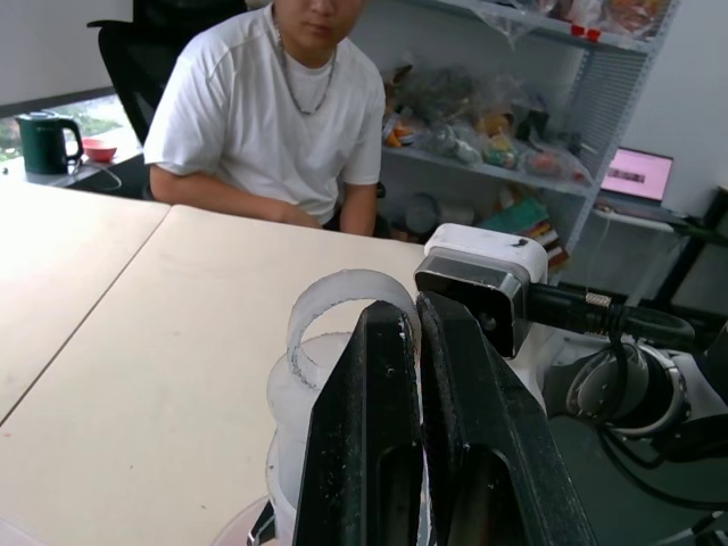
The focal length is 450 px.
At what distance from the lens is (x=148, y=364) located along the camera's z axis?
0.373 meters

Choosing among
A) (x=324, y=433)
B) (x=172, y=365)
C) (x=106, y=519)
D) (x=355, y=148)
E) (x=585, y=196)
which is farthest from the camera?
(x=585, y=196)

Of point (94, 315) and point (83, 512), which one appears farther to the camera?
point (94, 315)

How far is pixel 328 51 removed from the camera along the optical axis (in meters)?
0.881

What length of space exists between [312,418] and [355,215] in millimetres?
1081

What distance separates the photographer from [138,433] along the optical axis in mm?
317

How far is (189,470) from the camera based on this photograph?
0.302 metres

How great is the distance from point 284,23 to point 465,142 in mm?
869

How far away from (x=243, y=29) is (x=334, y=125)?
0.840 ft

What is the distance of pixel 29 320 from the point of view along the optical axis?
385 mm

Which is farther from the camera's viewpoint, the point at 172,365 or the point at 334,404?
the point at 172,365

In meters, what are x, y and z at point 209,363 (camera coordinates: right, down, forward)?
(-0.136, 0.077, 0.389)

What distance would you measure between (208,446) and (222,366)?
82 millimetres

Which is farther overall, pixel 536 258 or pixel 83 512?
pixel 83 512

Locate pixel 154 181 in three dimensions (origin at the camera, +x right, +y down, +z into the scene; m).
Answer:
(-0.415, -0.183, 0.872)

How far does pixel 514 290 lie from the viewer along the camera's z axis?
15.6cm

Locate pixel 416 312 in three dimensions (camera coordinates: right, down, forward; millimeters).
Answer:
(10, 8, 93)

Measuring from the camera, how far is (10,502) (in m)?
0.261

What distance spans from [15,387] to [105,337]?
0.075 metres

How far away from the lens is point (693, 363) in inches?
11.85

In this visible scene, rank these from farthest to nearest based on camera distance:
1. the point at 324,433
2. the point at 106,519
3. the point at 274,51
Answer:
the point at 274,51 → the point at 106,519 → the point at 324,433

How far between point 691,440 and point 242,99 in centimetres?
84.4

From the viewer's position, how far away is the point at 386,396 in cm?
6.5
